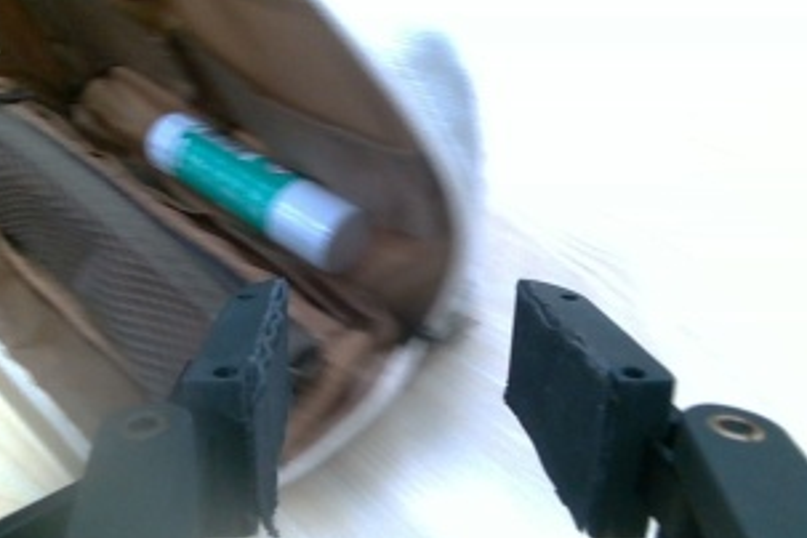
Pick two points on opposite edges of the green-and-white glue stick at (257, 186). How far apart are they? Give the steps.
Actual span ~ 2.1 cm
Edges: (241, 216), (271, 162)
Span in the image = sqrt((271 - 241)**2 + (216 - 162)**2) = 62 px
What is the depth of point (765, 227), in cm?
22.1
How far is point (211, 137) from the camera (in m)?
0.211
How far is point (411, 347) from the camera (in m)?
0.164
